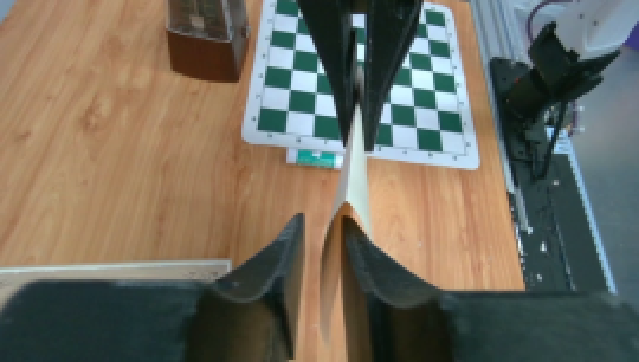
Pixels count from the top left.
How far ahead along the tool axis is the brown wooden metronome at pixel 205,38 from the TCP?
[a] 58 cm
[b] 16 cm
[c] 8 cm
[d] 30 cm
d
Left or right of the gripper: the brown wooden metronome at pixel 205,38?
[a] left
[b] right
a
